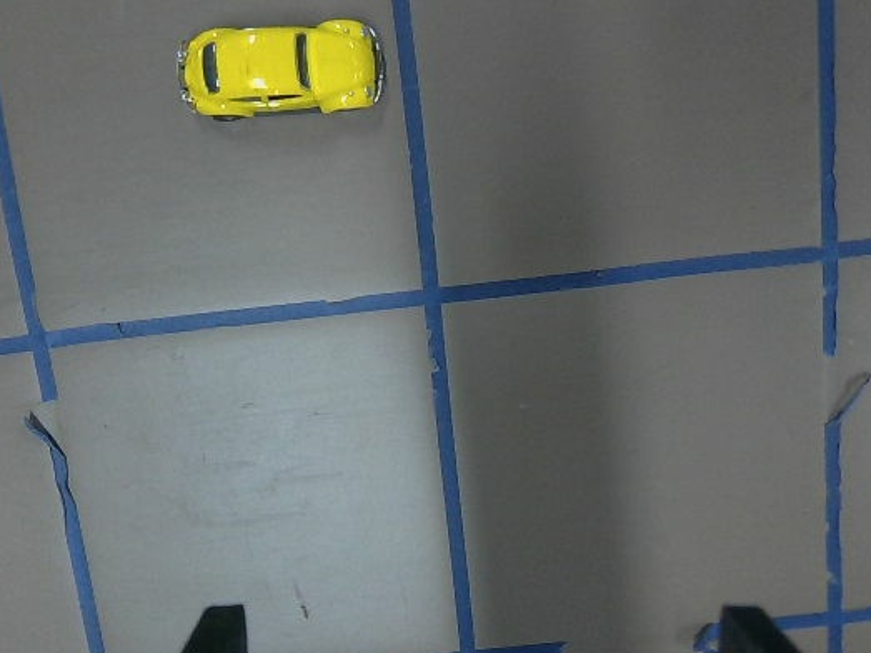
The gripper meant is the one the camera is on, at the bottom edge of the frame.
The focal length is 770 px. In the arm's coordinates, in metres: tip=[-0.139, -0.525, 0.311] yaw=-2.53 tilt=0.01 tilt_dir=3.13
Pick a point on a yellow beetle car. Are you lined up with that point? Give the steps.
Yellow beetle car: at (240, 74)
Where the gripper would land: (436, 378)
Offset right in the image: about -0.103 m
Offset up in the image: about 0.176 m
Image right, in the arm's axes = (cos(yaw), sin(yaw)) = (cos(-2.53), sin(-2.53)) = (-0.819, -0.574)
Image up, in the arm's axes = (-sin(yaw), cos(yaw)) = (0.574, -0.819)
Move = offset right * image right + offset up * image up = -0.103 * (-0.819, -0.574) + 0.176 * (0.574, -0.819) = (0.185, -0.085) m
Target = tip + move = (-0.139, -0.525) + (0.185, -0.085) = (0.046, -0.610) m
Distance to move = sqrt(0.185^2 + (-0.085)^2) = 0.204 m
Lined up (within 0.02 m)? 0.204 >= 0.02, so no
